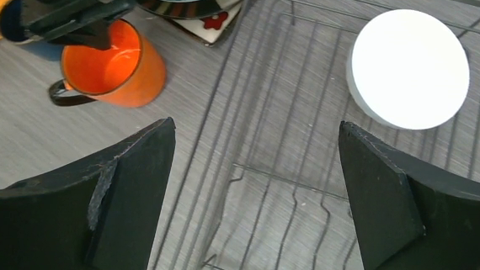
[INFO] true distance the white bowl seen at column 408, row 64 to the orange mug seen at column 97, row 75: 34.9 cm
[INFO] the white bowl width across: 11.7 cm
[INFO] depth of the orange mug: 39.7 cm
